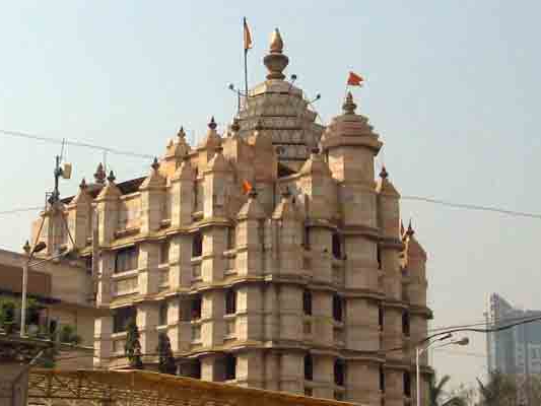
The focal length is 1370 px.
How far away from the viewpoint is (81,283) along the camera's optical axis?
6498cm

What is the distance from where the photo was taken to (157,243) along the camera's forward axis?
73.3 m

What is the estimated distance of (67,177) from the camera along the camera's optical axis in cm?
7374

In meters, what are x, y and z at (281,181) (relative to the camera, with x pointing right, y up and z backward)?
(0.60, 1.17, -73.25)

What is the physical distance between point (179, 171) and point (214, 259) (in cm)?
596

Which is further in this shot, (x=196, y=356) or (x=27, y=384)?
(x=196, y=356)

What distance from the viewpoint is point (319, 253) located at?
70.2 metres

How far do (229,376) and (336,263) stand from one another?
8059 mm

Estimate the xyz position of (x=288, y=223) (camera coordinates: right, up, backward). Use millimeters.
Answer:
(924, -1052, -69121)

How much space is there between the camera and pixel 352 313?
2782 inches

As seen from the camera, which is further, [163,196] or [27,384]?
[163,196]

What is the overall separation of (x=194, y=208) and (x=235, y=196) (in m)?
2.47

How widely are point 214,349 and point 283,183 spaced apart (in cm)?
1014

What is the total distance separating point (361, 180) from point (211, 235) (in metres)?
8.59

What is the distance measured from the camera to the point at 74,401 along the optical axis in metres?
42.6

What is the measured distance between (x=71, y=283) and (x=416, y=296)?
68.3ft

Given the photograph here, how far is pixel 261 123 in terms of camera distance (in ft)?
256

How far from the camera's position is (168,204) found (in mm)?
74277

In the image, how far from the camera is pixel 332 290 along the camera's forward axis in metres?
69.8

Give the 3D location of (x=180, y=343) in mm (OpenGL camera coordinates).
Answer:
(-4641, -7222, -70273)

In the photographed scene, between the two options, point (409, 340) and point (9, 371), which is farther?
point (409, 340)
